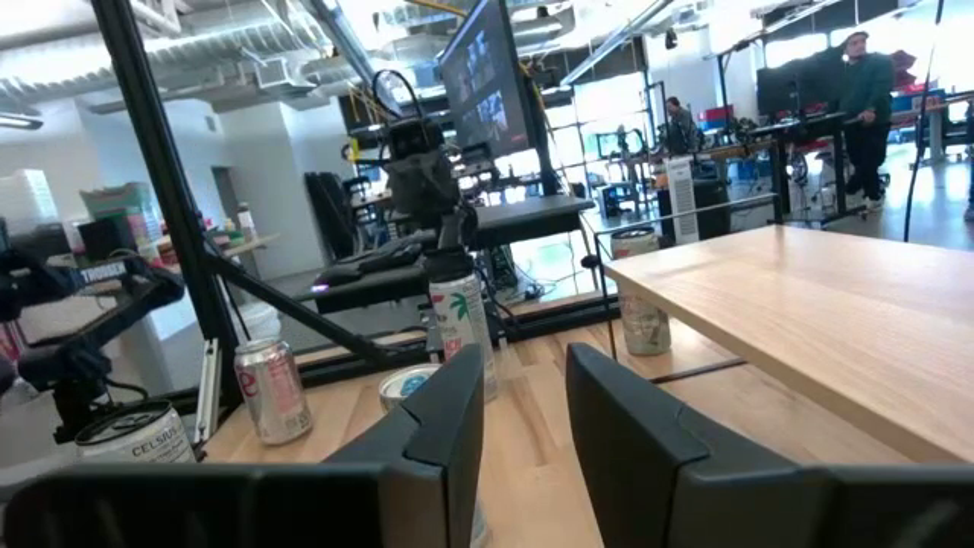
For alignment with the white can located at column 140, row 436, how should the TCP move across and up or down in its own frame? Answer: left 22.8cm; down 14.7cm
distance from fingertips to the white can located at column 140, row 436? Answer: ~31.4cm
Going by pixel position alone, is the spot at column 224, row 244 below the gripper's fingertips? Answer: no
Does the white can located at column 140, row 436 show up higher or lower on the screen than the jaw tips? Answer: lower
